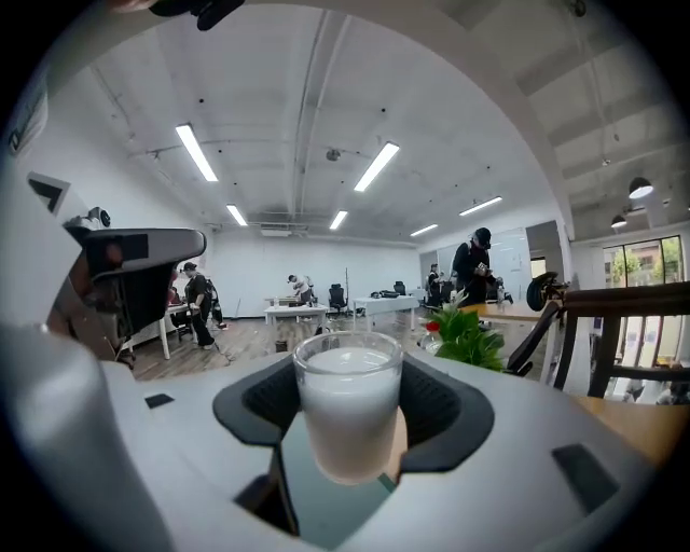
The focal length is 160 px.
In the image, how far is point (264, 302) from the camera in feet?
18.032

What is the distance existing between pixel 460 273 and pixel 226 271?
677.0cm

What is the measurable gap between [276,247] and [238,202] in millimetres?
2130

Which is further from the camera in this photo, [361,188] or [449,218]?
[449,218]

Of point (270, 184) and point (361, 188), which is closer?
point (361, 188)

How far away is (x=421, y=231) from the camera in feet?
18.517

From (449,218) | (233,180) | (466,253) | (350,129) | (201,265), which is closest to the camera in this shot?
(466,253)

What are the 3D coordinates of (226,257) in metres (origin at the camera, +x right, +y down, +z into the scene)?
(-4.498, -0.689, 5.241)

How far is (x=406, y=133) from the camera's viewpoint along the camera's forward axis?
229.1 cm

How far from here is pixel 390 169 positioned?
11.049ft

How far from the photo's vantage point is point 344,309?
6202mm

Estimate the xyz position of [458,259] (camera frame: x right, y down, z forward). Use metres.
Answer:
(1.412, -0.213, 1.884)

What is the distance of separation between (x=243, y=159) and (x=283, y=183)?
1.132 metres

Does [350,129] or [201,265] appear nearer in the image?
[350,129]

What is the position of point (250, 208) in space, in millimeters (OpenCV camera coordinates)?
(-3048, -2088, 4457)

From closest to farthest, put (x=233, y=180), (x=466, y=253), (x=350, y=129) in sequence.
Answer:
1. (x=466, y=253)
2. (x=350, y=129)
3. (x=233, y=180)

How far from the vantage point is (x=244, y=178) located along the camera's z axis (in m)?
3.107

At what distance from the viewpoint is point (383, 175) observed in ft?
11.705

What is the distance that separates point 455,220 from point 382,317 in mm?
4349

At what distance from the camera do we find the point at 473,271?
5.808 feet

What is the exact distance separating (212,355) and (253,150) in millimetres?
3816

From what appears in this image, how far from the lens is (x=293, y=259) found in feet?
19.378

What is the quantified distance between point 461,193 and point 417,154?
230.9 centimetres
